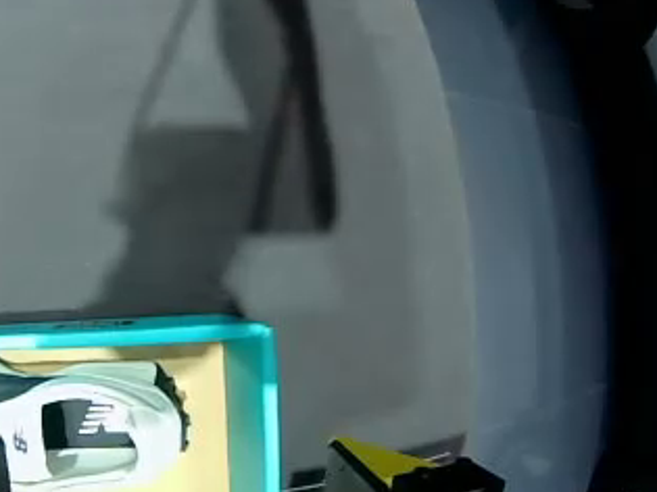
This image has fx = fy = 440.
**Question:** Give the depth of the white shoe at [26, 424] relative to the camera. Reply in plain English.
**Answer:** The distance between the lens and the white shoe at [26, 424] is 21.0 centimetres.

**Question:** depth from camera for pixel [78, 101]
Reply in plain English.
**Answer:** Measured from the camera, pixel [78, 101] is 34.5 centimetres away.

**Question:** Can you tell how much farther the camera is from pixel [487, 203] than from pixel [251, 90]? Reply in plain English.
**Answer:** Compared with pixel [251, 90], pixel [487, 203] is farther from the lens by 113.1 centimetres.

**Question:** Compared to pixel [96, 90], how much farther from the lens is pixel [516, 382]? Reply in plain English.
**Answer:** With pixel [96, 90] set to zero depth, pixel [516, 382] sits at 117.5 centimetres.

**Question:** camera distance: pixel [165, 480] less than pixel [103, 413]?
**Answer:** No.

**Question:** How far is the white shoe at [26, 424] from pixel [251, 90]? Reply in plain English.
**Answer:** A string stretched from the white shoe at [26, 424] to pixel [251, 90] would measure 35.1 centimetres.

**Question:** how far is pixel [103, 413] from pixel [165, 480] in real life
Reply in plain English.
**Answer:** As the crow flies, pixel [165, 480] to pixel [103, 413] is 10.0 centimetres.

